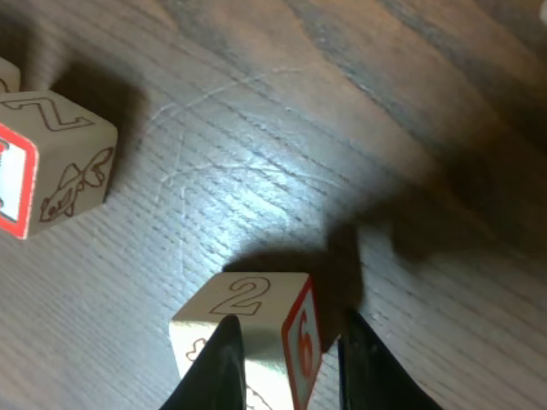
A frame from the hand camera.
Moving the block located at (31, 143) the least distance sideways to touch a side border, which border, left or right, would it touch?
Answer:
Left.
For a person facing the camera, which one is on their left, the cube located at (268, 298) or the block located at (31, 143)?
Answer:
The cube.
Cropping slivers off the image's lower edge, which object is lost sooner, the block located at (31, 143) or the cube located at (268, 298)?
Answer:
The cube.
